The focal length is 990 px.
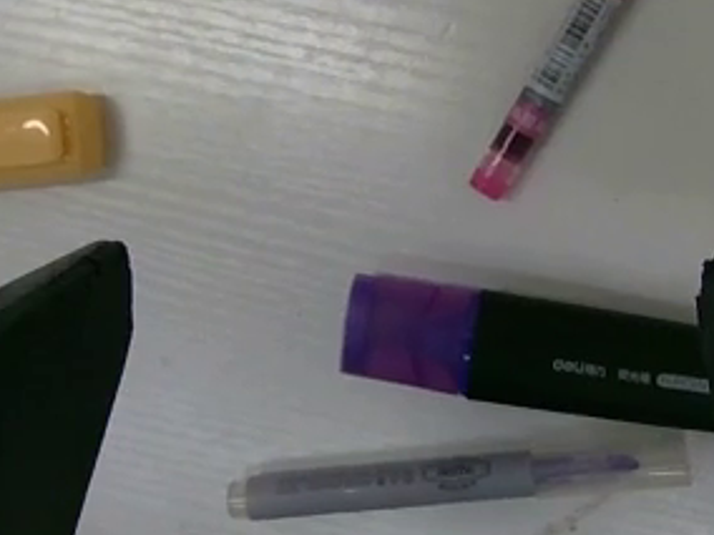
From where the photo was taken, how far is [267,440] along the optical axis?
27.4cm

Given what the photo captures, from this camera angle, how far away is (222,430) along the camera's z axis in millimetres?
277

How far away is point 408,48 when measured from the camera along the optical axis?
24.9 cm

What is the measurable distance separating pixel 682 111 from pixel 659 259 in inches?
1.46

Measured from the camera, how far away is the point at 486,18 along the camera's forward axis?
0.243m

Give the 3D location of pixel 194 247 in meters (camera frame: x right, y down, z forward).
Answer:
(-0.043, -0.006, 0.272)

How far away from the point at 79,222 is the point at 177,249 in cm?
3.0

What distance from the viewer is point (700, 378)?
230 millimetres

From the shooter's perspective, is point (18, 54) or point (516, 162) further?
point (18, 54)

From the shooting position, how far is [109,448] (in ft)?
0.939

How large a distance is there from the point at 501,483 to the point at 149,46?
14.7cm

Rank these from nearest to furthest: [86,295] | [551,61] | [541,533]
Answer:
1. [86,295]
2. [551,61]
3. [541,533]

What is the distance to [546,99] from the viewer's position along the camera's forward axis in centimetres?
23.4

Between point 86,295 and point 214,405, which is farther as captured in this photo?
point 214,405

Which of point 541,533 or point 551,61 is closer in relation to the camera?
point 551,61

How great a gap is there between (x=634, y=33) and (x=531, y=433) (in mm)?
104

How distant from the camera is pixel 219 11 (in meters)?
0.261

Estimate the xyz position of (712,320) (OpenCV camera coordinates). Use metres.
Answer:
(0.051, 0.008, 0.139)

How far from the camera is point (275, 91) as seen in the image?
0.260 m

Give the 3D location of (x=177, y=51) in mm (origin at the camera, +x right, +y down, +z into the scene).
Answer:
(-48, -58, 265)

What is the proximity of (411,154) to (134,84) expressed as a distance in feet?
0.258

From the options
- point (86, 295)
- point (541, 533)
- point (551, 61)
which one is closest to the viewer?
point (86, 295)
